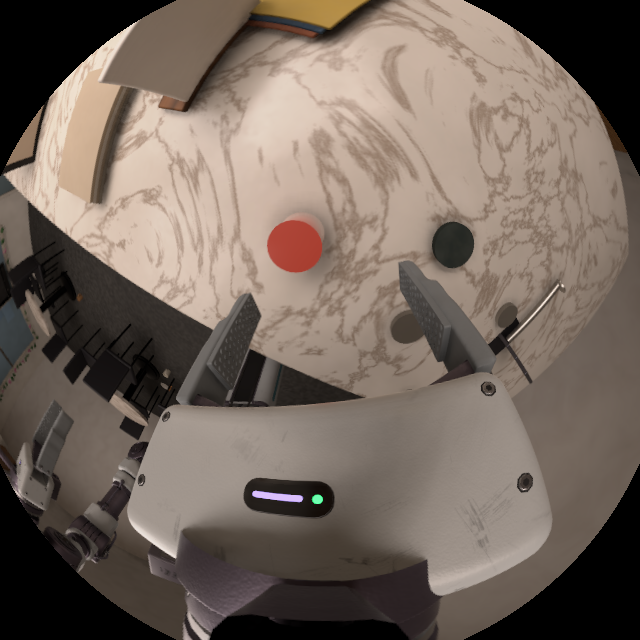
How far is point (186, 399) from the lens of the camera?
0.074 meters

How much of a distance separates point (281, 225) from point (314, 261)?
2.78 inches

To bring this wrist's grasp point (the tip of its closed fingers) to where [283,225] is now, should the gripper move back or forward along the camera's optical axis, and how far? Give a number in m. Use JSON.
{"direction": "forward", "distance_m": 0.122}

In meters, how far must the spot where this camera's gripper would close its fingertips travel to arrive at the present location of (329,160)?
0.273

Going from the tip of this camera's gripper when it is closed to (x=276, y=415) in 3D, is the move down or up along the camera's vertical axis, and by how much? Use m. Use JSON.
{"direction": "down", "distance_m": 0.044}

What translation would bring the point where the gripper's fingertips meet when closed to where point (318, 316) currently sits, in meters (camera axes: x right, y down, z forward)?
(-0.007, 0.013, 0.321)

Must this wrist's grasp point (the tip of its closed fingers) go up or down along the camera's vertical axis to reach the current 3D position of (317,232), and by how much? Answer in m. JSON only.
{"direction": "up", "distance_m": 0.106}

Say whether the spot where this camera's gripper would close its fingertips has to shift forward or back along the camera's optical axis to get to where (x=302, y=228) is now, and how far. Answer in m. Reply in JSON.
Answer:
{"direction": "forward", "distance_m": 0.124}

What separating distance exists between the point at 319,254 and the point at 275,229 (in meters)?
0.072

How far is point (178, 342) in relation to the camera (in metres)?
1.885

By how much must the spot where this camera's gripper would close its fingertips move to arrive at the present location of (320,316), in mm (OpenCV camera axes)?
(-2, 13, 321)

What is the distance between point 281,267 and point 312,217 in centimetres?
10.0

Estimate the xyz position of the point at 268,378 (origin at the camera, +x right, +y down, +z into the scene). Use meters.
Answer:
(-0.202, 0.229, 0.791)

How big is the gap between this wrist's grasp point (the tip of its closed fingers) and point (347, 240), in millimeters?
253

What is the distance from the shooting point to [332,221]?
34.1cm

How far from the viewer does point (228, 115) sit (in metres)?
0.218

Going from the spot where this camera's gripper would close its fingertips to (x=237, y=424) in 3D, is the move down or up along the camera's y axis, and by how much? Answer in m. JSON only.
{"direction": "down", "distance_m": 0.048}

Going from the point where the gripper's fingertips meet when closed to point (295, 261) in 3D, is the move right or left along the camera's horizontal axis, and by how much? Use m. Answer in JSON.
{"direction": "left", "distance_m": 0.039}

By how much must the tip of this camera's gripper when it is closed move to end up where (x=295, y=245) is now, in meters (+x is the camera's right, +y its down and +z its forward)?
(-0.038, -0.084, 0.139)

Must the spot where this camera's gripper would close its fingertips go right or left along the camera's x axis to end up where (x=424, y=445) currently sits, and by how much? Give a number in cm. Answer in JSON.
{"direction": "right", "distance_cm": 1.7}
